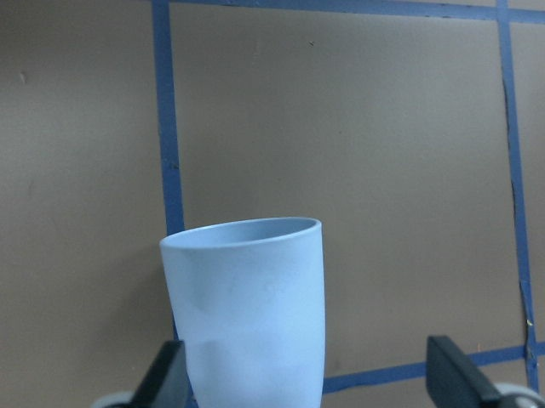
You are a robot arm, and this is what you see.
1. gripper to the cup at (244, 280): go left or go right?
left
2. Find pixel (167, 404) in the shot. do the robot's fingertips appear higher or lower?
higher
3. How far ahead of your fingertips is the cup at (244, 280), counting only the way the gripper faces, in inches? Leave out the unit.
0.5
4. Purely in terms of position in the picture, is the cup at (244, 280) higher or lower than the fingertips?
higher
